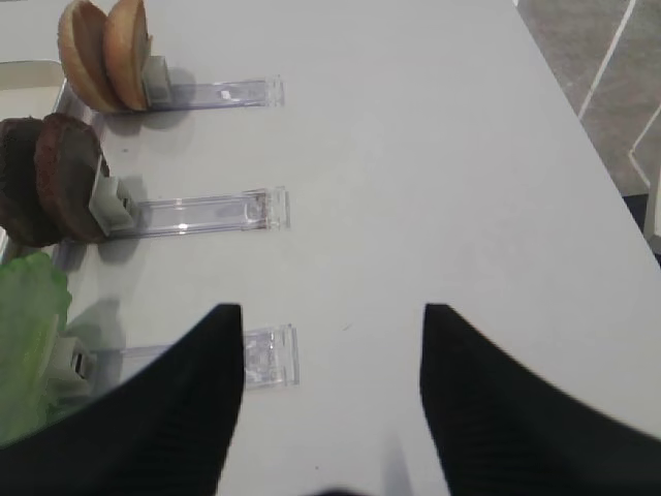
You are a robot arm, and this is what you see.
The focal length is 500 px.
| left/right shift for the lettuce @ (27, 332) | 6 inches left |
| the lettuce @ (27, 332) depth along approach from the jaw tips | 5 inches |
